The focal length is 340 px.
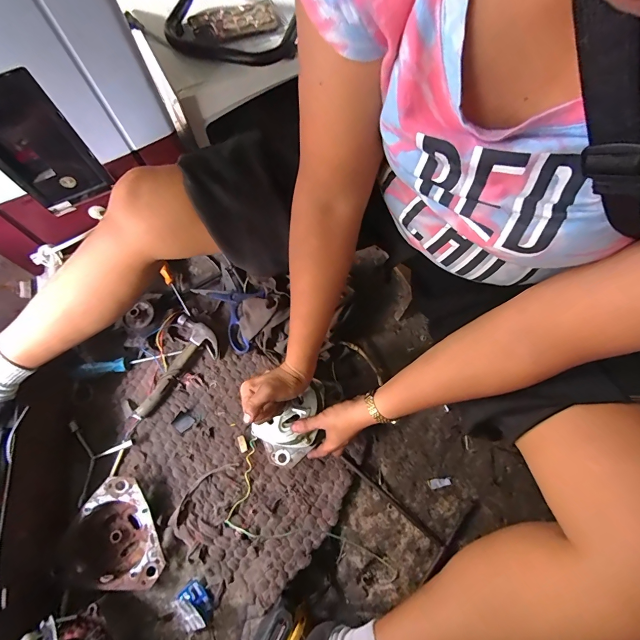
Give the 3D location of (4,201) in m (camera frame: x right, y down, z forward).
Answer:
(-0.503, -0.189, 0.546)

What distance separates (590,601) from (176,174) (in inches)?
24.40

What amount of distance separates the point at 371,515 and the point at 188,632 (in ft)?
1.072

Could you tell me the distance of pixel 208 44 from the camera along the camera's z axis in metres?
0.648

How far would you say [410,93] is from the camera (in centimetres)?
20.6

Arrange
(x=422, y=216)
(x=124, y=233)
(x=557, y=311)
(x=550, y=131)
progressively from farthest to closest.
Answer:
(x=124, y=233) → (x=422, y=216) → (x=557, y=311) → (x=550, y=131)

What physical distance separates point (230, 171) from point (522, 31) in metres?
0.366

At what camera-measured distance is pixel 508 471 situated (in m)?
0.619

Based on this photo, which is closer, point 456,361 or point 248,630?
point 456,361

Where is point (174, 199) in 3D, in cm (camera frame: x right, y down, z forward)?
(-19.0, -15.8, 44.7)

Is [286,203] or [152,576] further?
[152,576]

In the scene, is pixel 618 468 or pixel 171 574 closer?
pixel 618 468

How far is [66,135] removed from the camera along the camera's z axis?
1.725ft

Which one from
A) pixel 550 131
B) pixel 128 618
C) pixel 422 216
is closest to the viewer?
pixel 550 131

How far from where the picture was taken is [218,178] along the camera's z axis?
0.448 m

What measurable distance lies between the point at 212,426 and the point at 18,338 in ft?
1.067

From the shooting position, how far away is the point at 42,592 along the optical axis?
1.765 ft

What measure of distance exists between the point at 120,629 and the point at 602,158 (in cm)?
77.7

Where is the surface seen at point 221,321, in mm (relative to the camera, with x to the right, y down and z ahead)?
(-211, 3, 735)

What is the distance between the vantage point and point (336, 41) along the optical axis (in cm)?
22.2

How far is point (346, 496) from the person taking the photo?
60.0cm

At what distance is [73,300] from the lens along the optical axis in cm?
47.2

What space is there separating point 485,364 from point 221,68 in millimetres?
674
